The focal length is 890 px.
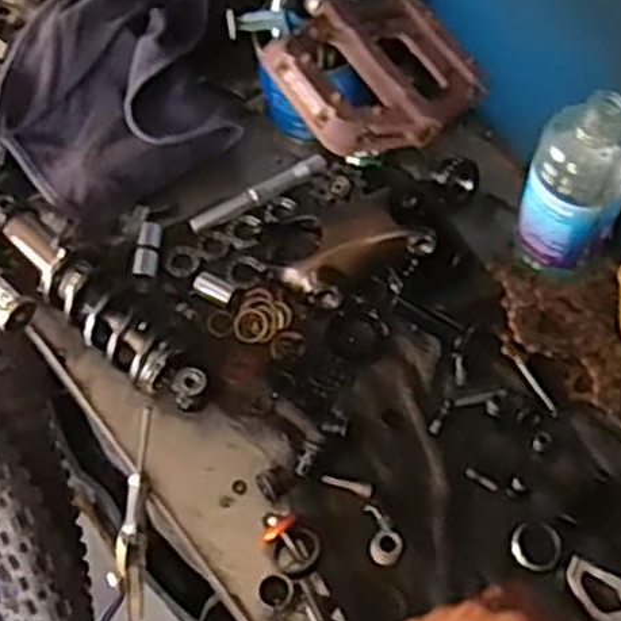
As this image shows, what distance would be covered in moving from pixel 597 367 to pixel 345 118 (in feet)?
1.068

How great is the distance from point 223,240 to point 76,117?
0.168 m

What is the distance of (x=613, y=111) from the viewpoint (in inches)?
23.55

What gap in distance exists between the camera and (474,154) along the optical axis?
2.570ft

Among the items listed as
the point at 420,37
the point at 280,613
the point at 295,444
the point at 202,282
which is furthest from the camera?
the point at 202,282

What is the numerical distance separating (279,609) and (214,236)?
312 mm

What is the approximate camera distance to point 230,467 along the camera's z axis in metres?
0.642

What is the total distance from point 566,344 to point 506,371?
0.168 ft

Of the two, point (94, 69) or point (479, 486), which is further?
point (94, 69)

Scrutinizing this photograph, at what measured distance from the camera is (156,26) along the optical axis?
2.515 feet

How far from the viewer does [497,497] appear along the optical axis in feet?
2.051

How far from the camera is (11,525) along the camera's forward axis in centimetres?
85.7

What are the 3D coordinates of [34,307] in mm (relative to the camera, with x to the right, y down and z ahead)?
(-207, -2, 674)

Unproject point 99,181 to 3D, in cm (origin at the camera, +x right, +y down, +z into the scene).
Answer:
(-17.0, -10.4, 72.5)

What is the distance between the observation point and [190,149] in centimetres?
76.6

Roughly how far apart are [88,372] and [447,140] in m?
0.369

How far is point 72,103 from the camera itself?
2.509 ft

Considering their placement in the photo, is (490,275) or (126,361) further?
(490,275)

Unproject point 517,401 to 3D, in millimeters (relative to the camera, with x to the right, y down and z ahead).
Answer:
(156, 68, 664)

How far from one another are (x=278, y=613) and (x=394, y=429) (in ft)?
0.522

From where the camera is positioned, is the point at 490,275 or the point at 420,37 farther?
the point at 490,275

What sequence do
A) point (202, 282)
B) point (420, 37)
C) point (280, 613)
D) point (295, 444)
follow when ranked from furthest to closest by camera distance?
point (202, 282) > point (295, 444) > point (280, 613) > point (420, 37)

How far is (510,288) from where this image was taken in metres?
0.714
